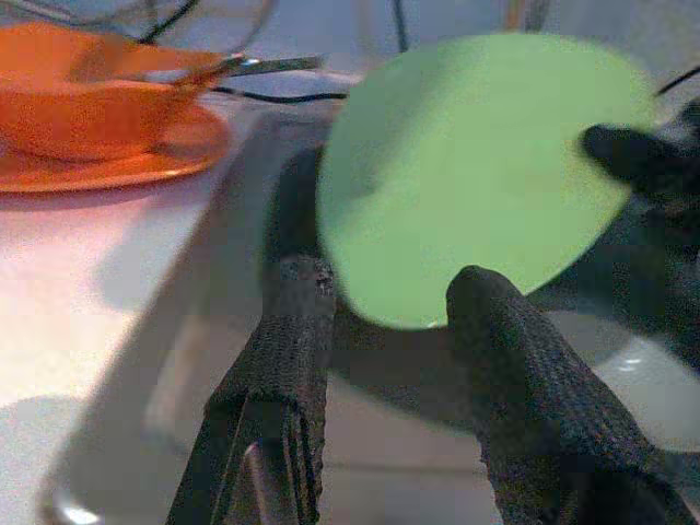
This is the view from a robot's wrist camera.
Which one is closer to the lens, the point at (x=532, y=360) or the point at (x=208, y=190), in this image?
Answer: The point at (x=532, y=360)
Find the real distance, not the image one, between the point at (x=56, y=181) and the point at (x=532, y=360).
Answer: 28 centimeters
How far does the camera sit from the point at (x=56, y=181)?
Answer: 25 centimeters
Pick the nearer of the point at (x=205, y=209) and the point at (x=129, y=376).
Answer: The point at (x=129, y=376)
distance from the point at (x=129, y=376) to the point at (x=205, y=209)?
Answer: 13 centimeters
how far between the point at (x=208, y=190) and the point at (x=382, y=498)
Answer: 22 centimeters
